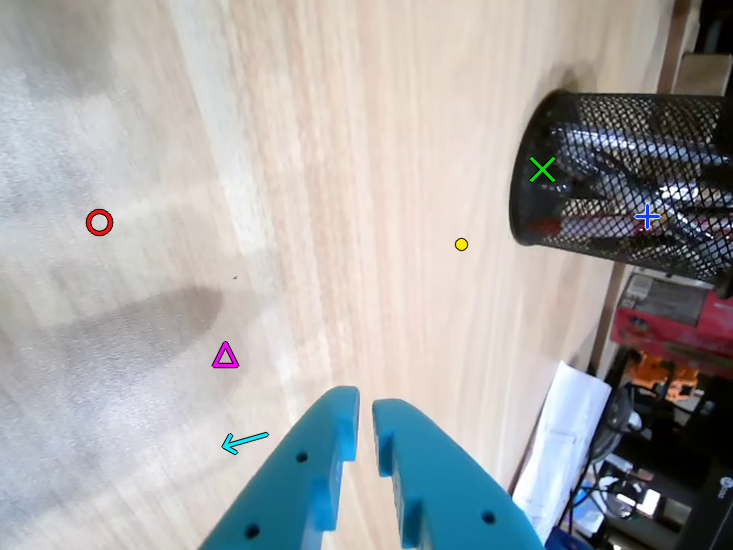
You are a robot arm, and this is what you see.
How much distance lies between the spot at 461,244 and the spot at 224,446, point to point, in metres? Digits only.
0.172

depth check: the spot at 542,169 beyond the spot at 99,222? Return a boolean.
True

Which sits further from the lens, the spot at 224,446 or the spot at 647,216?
spot at 647,216

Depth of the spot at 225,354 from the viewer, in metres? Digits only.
0.140

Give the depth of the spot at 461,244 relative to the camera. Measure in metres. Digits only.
0.251

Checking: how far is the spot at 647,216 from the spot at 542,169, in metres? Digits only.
0.067

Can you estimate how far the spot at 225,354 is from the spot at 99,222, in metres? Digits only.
0.060

